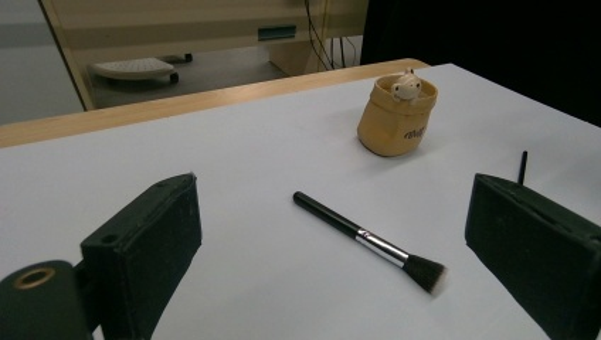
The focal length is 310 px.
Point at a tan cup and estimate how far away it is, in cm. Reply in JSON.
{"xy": [393, 123], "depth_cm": 35.2}
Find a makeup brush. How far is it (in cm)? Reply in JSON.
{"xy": [427, 272], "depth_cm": 24.0}
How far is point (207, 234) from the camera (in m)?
0.268
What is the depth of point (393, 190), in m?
0.333
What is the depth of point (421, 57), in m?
1.361
